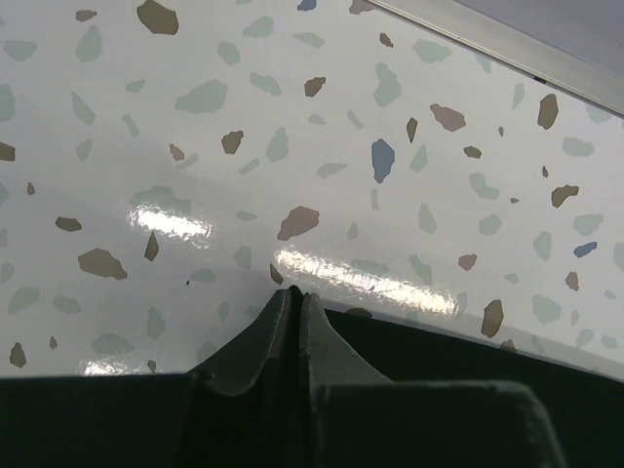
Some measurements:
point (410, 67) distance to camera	195 mm
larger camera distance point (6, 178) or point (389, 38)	point (389, 38)
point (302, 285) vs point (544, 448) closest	point (544, 448)
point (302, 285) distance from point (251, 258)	28 mm
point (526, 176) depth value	206 mm
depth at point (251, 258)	178 mm
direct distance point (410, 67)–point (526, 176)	86 mm
